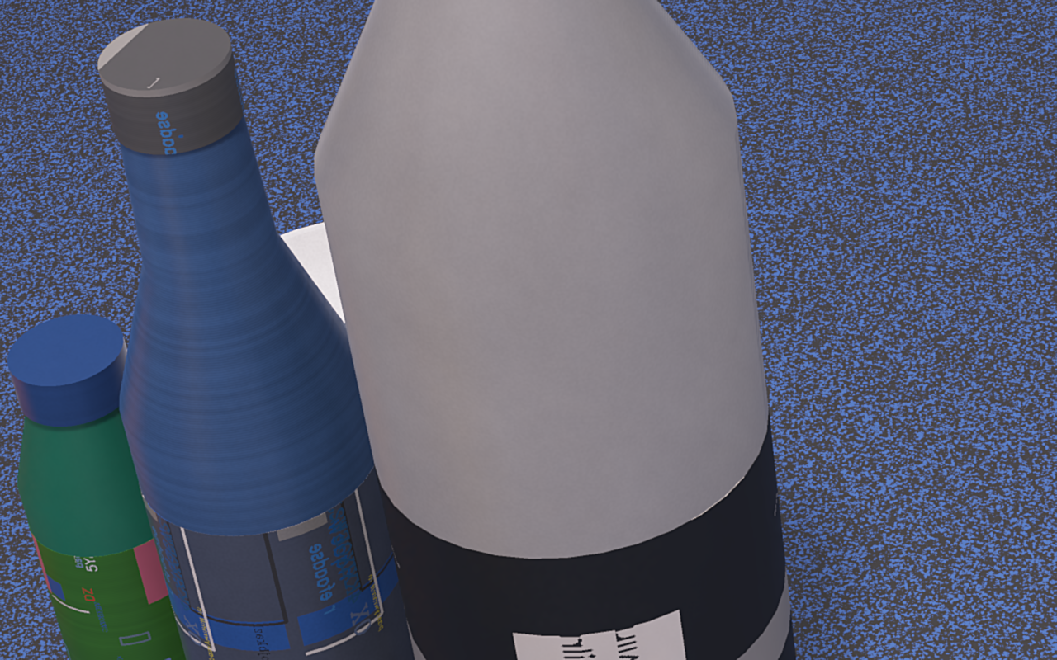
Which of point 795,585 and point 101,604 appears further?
point 795,585

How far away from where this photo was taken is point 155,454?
0.721m

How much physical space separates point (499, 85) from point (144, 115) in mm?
114

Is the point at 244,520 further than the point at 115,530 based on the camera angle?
No

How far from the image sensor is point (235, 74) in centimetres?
68.4

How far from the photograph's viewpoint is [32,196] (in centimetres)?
107.3

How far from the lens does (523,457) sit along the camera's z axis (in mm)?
628

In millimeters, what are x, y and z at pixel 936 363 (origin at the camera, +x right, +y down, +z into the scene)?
(124, 10, 930)

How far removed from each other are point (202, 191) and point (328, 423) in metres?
0.067

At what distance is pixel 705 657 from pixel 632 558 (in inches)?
1.50

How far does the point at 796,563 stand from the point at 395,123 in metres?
0.302

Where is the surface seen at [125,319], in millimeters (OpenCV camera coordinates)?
(-132, -3, 1005)

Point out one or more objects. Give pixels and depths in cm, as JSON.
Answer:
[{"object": "bottle", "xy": [88, 494], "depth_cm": 78.1}]

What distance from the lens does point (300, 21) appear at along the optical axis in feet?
3.760

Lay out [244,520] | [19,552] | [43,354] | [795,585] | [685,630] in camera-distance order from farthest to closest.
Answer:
[19,552], [795,585], [43,354], [244,520], [685,630]

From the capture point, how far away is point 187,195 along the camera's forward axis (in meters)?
0.687

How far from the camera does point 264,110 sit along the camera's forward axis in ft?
3.605

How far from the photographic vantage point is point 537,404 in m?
0.619
